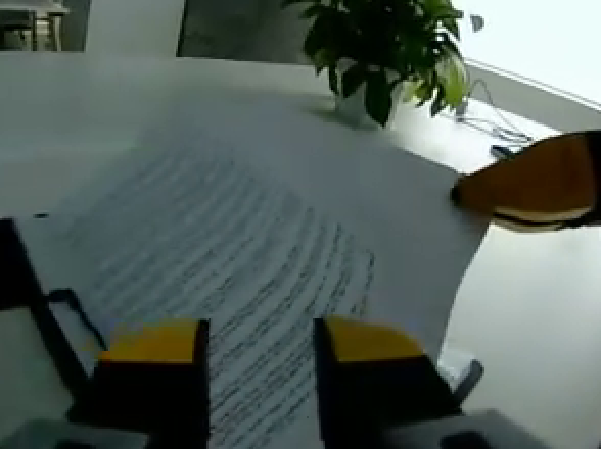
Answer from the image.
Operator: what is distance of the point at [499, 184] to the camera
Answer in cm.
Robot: 13
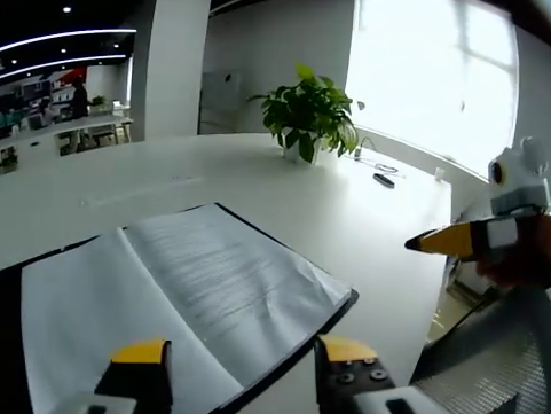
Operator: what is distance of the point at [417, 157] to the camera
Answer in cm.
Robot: 191
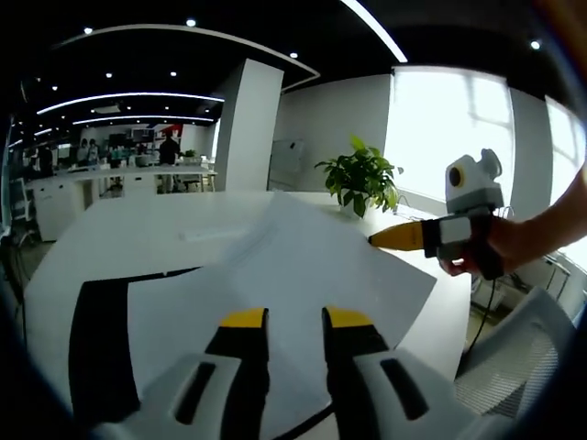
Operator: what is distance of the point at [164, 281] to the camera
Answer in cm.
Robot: 26
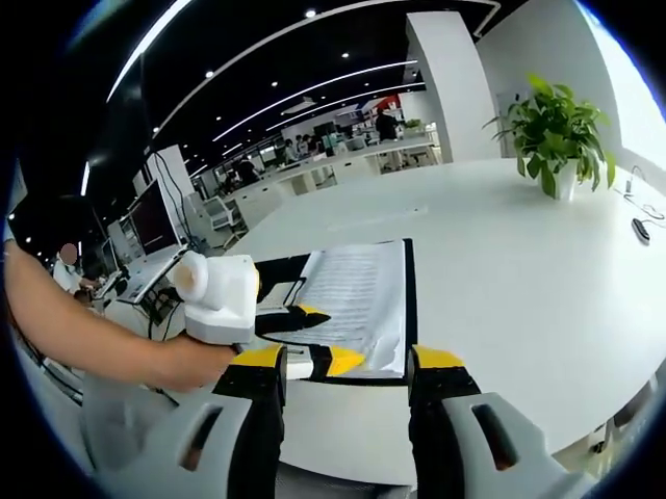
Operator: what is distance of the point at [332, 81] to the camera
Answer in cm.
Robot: 380
